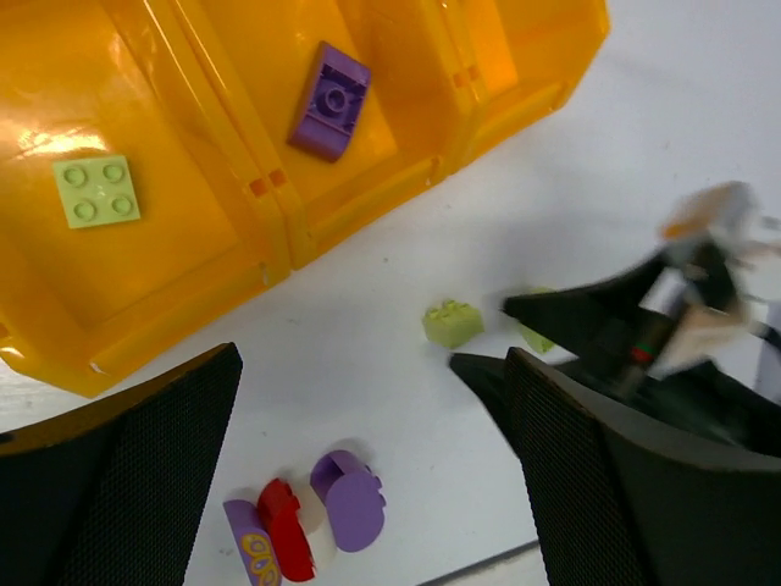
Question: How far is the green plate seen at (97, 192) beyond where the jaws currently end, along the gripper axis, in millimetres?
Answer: 99 millimetres

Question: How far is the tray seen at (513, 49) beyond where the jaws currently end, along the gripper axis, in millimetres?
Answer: 281 millimetres

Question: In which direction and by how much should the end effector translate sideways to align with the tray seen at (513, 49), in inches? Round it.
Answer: Right 4 inches

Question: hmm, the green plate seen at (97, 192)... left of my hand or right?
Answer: Left

